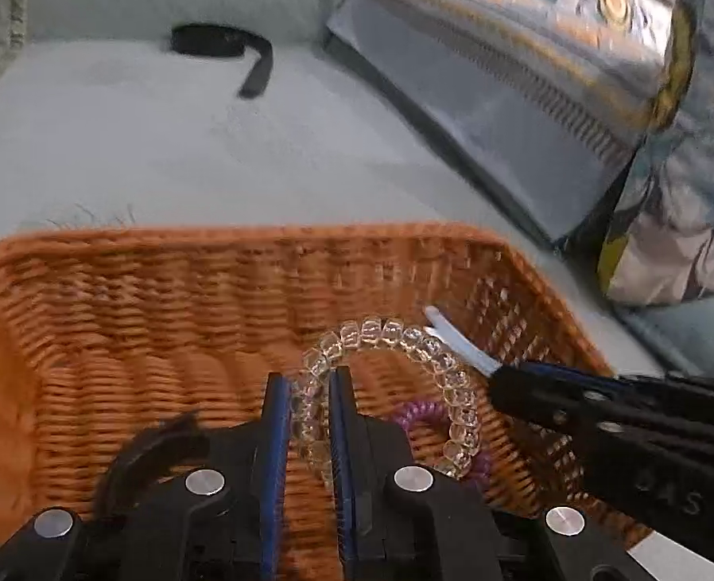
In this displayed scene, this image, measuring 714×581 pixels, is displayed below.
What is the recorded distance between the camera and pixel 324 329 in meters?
0.256

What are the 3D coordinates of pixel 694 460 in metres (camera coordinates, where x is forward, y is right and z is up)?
(0.091, 0.081, -0.041)

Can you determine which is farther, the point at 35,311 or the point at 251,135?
the point at 251,135

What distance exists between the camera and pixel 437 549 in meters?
0.065

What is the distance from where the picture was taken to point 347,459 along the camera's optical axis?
90 mm

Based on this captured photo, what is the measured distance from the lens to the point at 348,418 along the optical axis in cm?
10.3

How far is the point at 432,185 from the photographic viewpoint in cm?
49.9

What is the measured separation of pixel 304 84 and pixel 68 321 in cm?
56.4

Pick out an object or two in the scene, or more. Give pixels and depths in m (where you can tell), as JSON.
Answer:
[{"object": "clear spiral hair tie", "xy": [392, 337]}, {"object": "black band", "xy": [225, 46]}, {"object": "orange wicker basket", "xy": [122, 345], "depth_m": 0.217}, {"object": "purple spiral tie", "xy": [424, 414]}]

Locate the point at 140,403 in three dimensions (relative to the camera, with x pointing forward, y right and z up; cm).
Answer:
(19.8, -9.5, -5.1)

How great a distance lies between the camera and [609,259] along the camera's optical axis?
38.9 centimetres

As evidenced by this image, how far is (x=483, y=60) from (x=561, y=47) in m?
0.113

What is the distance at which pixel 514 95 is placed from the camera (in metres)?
0.520

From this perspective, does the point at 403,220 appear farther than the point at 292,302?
Yes

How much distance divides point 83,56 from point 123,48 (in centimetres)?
8.8

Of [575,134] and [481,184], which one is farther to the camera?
[481,184]

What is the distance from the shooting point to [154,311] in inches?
8.65

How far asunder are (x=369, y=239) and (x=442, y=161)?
0.358 meters
